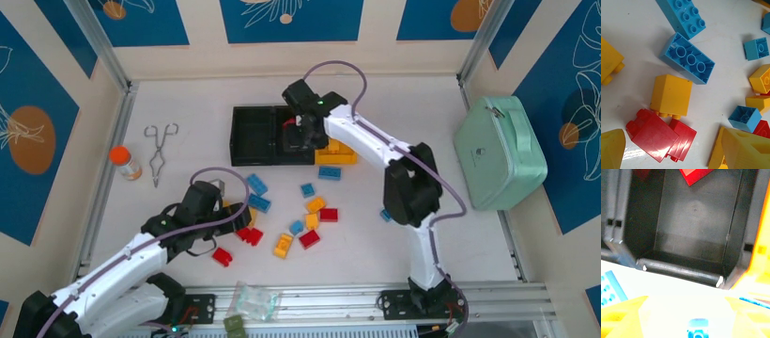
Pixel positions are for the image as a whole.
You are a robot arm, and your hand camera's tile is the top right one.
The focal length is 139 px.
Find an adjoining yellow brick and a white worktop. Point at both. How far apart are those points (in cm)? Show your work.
Adjoining yellow brick: pixel (671, 95), depth ≈ 13.9 cm
White worktop: pixel (611, 95), depth ≈ 14.3 cm
Offset across the image ≈ 6.3 cm
Depth offset = 14.3 - 13.9 = 0.4 cm
Distance = √(offset across the image² + depth offset²) = √(6.3² + 0.4²) = 6.3 cm
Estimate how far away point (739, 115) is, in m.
0.220
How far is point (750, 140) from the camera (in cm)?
7.1
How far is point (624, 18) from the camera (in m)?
0.151
